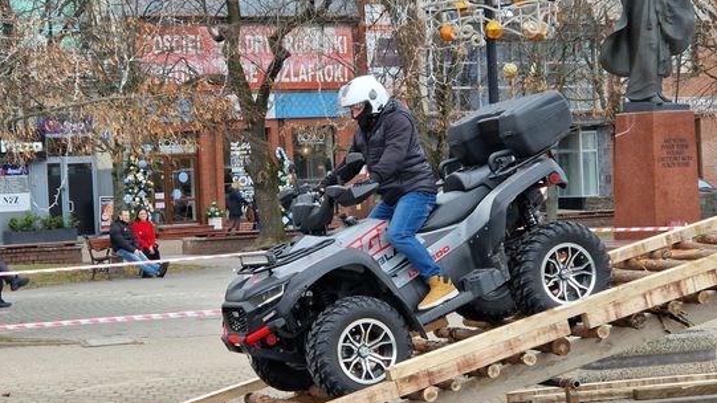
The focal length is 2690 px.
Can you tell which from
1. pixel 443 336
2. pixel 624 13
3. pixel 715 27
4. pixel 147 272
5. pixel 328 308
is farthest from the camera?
pixel 715 27

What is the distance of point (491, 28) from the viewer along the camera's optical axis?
32.5 meters

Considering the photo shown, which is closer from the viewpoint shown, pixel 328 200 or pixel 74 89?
pixel 328 200

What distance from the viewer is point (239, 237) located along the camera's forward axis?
69.7 meters

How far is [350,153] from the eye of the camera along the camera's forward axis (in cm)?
1855

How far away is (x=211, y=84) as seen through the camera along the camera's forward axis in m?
57.5

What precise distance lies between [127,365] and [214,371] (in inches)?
76.7

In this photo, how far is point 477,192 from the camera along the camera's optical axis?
18.1 metres

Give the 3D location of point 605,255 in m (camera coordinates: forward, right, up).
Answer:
(18.25, 1.67, -0.36)

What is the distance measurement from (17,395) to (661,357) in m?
6.07

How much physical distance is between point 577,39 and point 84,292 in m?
27.3

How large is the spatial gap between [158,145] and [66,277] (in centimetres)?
327

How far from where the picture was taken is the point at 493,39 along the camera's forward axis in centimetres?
3374

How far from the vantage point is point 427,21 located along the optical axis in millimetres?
46494

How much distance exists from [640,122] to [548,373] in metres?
15.8

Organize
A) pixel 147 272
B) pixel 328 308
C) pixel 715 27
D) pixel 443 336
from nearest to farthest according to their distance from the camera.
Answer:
pixel 328 308, pixel 443 336, pixel 147 272, pixel 715 27

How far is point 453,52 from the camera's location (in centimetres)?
5487

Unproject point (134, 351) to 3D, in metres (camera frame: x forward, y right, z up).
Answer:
(30.78, -2.56, -1.72)

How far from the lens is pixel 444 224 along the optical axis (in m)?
17.9

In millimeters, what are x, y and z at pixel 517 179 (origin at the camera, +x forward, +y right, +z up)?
(18005, 1063, 146)

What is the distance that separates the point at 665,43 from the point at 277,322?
51.5ft

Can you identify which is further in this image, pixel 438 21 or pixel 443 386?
pixel 438 21

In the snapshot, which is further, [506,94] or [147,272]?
[506,94]
